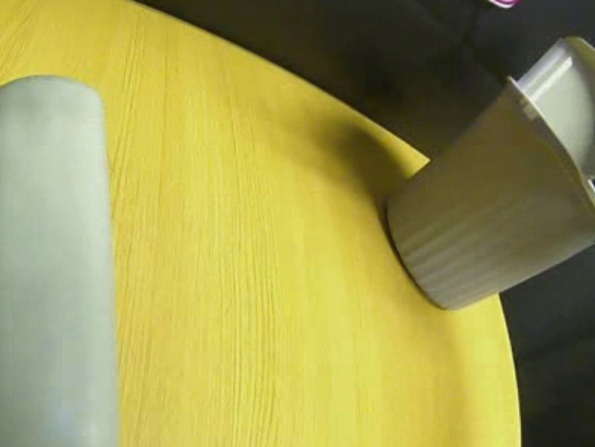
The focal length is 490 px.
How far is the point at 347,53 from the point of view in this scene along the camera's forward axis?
64.8 centimetres

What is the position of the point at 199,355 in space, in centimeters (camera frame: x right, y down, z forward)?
(-6.2, 9.9, 30.9)

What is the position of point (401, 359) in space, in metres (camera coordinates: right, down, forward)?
(0.114, 0.140, 0.459)

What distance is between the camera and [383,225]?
0.578m

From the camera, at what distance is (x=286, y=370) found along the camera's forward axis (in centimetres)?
35.2

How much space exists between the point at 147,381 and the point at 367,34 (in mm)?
553

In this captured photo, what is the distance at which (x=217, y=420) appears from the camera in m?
0.289

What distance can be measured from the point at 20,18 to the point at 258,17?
30.6cm

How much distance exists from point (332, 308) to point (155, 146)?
222 mm

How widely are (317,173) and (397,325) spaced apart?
199 mm

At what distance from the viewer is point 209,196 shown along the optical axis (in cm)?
41.0

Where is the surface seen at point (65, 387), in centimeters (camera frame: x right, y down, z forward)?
(-4.5, 3.8, 8.5)

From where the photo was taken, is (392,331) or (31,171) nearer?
(31,171)

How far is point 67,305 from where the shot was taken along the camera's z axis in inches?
3.68

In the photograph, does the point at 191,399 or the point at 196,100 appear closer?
the point at 191,399

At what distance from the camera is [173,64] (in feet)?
1.687

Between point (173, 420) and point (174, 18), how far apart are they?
56.2 centimetres

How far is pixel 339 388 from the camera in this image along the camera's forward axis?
0.381 m

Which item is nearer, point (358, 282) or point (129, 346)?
point (129, 346)

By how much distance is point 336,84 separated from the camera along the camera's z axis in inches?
27.71

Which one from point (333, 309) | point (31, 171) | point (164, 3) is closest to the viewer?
point (31, 171)

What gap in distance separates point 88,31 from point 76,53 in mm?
61

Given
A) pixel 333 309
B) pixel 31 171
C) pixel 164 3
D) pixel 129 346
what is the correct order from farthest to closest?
pixel 164 3
pixel 333 309
pixel 129 346
pixel 31 171
